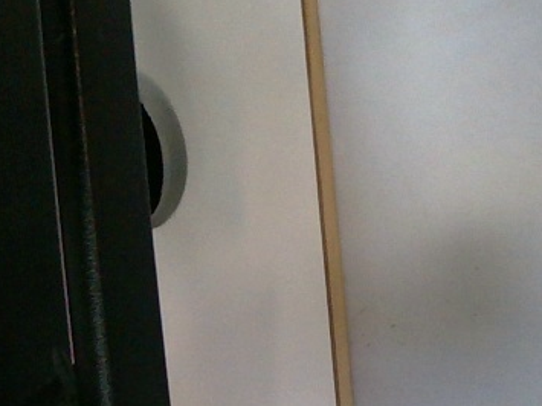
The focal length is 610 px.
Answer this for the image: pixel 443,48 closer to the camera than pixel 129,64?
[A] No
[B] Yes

[A] No

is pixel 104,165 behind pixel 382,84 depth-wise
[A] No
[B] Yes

[A] No

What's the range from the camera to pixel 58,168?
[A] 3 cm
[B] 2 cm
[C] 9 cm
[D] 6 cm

[C] 9 cm

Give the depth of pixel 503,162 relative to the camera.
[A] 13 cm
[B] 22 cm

[B] 22 cm

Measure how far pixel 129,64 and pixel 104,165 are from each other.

2 cm

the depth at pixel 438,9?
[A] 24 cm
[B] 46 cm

[A] 24 cm

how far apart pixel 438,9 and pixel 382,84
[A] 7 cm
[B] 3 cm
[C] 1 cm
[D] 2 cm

[B] 3 cm

